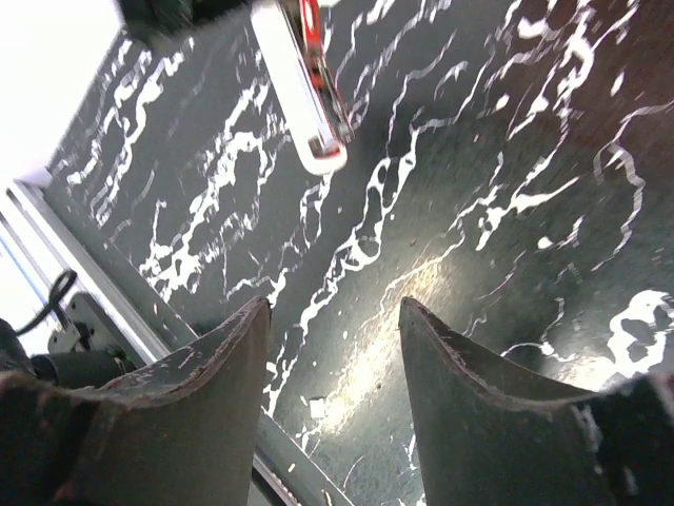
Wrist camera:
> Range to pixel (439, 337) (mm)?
103 mm.
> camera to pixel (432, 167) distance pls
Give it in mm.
264 mm.
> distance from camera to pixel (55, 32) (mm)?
435 mm.
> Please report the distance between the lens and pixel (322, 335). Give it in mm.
281 mm.
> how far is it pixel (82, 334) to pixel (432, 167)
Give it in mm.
341 mm.
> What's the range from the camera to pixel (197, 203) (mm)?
351 mm.
